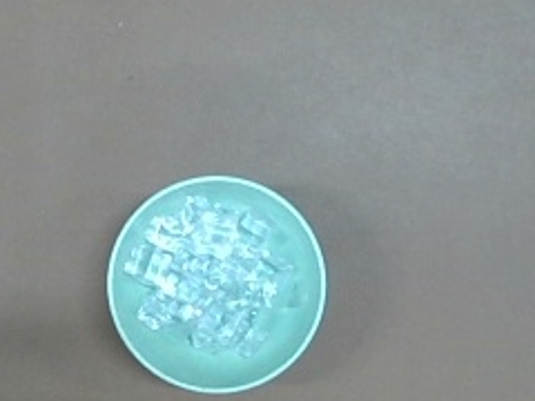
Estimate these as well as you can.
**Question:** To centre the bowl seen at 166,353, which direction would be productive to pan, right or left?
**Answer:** Left

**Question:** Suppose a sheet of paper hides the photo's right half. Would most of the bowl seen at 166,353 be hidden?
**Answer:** No

